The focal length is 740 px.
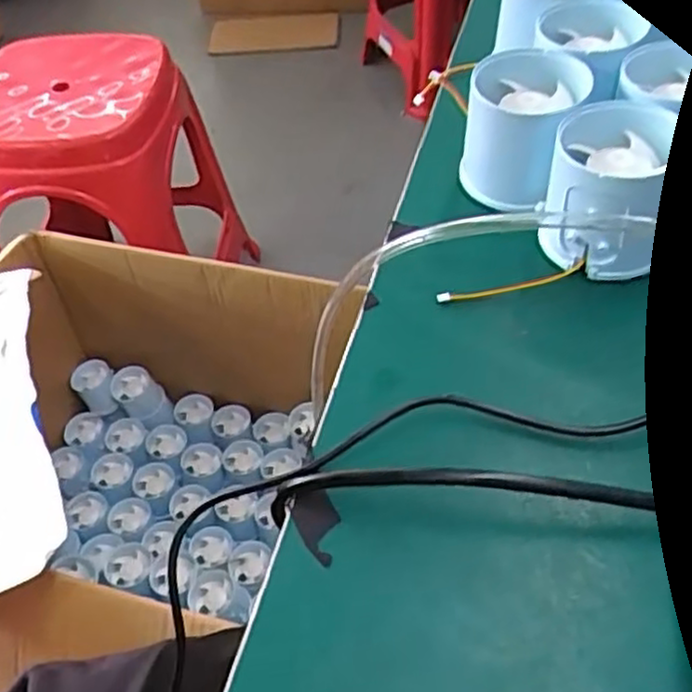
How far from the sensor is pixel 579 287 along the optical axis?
0.311 metres

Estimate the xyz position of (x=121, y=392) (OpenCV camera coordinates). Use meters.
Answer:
(-0.290, 0.059, 0.951)

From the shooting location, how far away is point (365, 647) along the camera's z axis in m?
0.221

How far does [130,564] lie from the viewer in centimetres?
80.0

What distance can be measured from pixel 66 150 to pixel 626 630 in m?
0.871

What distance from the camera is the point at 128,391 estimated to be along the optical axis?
3.130 ft

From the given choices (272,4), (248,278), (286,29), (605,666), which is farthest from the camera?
(272,4)

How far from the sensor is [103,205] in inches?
37.53

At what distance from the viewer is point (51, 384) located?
0.929 metres

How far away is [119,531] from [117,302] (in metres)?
0.272

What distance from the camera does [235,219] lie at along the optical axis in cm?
130.6

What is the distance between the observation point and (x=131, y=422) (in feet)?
3.149

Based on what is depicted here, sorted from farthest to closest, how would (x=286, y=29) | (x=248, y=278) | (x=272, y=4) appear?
(x=272, y=4)
(x=286, y=29)
(x=248, y=278)

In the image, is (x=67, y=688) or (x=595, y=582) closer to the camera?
(x=595, y=582)

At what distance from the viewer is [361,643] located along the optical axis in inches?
8.77

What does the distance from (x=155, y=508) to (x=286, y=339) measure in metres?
0.267

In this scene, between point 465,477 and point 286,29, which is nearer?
point 465,477

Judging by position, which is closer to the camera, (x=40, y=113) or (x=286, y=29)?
(x=40, y=113)

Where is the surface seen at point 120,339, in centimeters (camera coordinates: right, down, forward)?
(-28.4, -0.9, 92.8)

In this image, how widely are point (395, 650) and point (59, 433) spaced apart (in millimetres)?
832

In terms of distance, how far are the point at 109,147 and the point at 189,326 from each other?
25.5 cm

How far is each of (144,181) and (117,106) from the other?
0.098 meters

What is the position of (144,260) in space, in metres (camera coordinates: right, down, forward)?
(-0.218, -0.092, 0.798)
